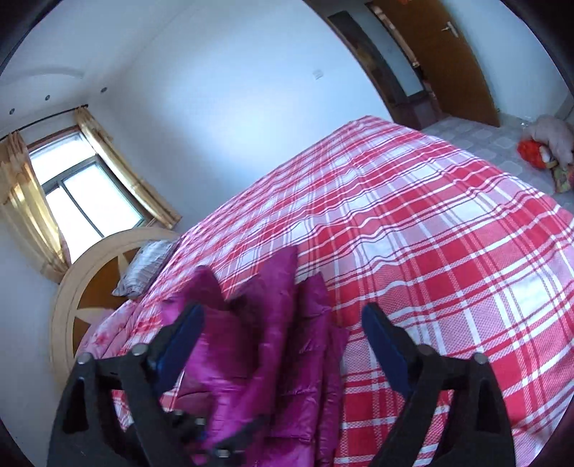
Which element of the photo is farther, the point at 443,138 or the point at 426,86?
the point at 426,86

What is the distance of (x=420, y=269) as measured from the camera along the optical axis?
0.763 ft

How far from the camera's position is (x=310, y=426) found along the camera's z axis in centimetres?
15.7

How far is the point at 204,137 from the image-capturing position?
6.832 feet

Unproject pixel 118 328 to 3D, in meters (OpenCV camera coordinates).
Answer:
(-0.817, 0.425, 0.833)

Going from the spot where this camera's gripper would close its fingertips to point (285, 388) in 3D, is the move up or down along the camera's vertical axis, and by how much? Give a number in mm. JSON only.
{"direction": "down", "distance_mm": 119}

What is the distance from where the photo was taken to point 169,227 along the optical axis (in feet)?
6.478

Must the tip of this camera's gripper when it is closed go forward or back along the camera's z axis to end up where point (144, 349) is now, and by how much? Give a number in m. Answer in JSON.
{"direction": "back", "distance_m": 0.061}

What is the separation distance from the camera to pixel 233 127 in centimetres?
201.9

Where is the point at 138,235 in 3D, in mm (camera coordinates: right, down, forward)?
(-1252, -88, 1652)

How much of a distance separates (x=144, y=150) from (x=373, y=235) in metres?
2.817

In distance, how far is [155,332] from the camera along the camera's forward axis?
0.655m

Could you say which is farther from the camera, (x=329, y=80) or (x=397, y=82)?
(x=397, y=82)

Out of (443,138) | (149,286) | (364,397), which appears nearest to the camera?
(364,397)

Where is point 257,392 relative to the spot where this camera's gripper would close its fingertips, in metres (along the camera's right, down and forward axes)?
(-0.022, 0.100, 0.041)

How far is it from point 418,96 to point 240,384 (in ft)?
14.360

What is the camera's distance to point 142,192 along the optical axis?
1786mm

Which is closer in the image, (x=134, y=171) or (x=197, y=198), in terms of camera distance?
(x=134, y=171)

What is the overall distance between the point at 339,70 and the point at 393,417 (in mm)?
2399

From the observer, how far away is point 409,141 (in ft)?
1.606

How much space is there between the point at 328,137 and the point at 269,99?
3.800 ft

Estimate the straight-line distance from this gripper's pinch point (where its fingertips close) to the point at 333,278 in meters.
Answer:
0.224

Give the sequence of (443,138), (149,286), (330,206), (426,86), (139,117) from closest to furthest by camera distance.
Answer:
(330,206)
(149,286)
(443,138)
(139,117)
(426,86)

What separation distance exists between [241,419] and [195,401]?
0.065 metres

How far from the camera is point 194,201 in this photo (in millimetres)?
2525

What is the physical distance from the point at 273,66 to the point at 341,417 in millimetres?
2404

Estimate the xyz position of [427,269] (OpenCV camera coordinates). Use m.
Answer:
(0.181, 0.031, 0.225)
